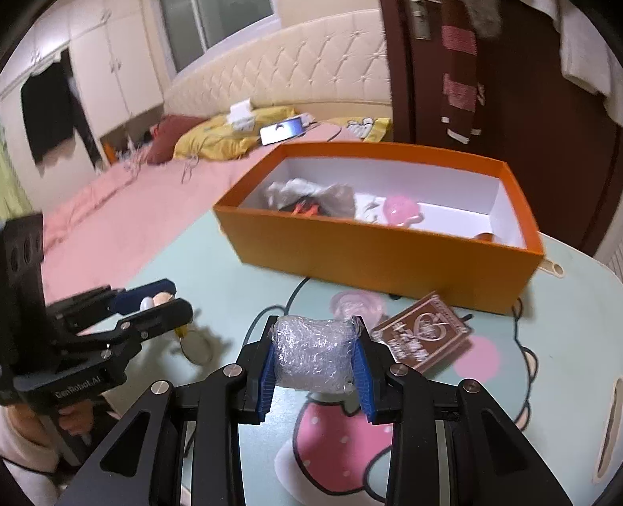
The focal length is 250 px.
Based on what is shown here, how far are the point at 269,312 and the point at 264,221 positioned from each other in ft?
0.23

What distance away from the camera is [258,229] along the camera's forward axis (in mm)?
180

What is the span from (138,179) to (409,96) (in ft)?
4.34

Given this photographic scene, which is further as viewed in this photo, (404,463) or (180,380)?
(180,380)

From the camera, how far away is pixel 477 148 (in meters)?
0.54

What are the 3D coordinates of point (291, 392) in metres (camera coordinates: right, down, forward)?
(-0.013, 0.089, 0.137)

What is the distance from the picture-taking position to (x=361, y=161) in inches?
9.38

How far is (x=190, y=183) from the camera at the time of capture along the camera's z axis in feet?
2.38

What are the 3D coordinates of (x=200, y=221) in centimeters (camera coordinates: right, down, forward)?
(-15.0, -4.3, 30.3)

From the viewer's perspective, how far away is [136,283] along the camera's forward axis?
238 mm

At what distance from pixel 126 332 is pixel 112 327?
15.8 cm

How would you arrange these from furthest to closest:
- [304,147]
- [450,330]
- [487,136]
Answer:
[487,136]
[304,147]
[450,330]

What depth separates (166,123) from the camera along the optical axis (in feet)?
3.57

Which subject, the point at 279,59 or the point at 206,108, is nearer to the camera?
the point at 279,59

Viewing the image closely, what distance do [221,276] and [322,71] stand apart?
83.0 centimetres

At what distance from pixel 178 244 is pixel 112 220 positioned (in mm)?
756

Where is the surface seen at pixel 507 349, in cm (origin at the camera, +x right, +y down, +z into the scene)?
(13.9, 6.6, 12.1)

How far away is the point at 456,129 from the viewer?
0.48 metres

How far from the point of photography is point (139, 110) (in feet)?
4.52

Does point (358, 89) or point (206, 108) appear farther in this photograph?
point (206, 108)

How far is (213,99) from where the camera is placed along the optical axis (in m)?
1.15

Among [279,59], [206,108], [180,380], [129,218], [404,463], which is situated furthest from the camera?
[206,108]

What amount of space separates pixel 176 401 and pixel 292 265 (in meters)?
0.15
